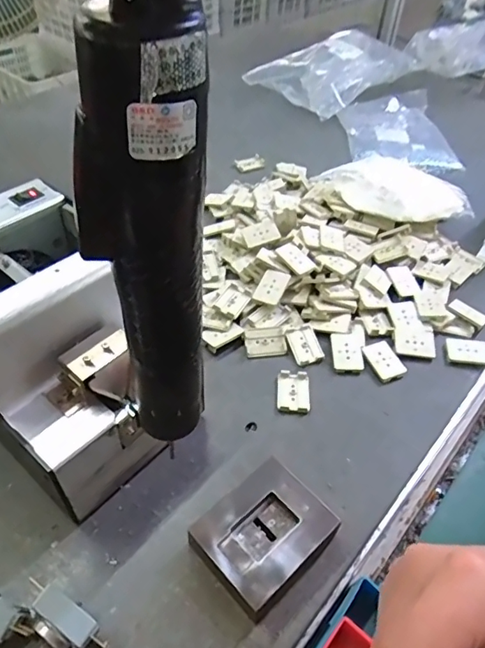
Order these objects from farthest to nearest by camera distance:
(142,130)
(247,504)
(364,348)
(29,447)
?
(364,348), (247,504), (29,447), (142,130)

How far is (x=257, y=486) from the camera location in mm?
343

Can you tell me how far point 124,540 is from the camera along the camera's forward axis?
336mm

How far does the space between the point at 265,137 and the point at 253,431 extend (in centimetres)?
46.7

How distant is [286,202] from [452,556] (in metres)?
0.449

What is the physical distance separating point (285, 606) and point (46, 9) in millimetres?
2255

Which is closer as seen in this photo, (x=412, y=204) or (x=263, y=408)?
(x=263, y=408)

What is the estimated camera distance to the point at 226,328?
1.500 ft

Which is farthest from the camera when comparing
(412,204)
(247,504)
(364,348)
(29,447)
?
(412,204)

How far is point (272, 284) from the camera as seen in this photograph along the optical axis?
47.8cm

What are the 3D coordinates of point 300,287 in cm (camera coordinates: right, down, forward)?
(5.8, -3.6, 48.3)

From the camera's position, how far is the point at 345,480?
373mm

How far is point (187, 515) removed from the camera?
35.0cm

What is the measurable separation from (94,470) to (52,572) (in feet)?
0.244

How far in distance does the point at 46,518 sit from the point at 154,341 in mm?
206

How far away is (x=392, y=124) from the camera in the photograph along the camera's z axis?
74.8 centimetres

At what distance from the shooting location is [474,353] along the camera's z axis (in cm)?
45.6

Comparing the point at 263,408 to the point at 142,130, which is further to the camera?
the point at 263,408

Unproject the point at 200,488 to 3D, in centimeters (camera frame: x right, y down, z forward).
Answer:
(-3.1, 12.2, 36.5)

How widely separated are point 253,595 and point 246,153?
551mm

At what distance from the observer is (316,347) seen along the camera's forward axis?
452 millimetres

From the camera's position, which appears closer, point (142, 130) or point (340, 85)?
point (142, 130)

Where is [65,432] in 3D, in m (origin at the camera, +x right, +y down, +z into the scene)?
(-0.109, 0.067, 0.303)
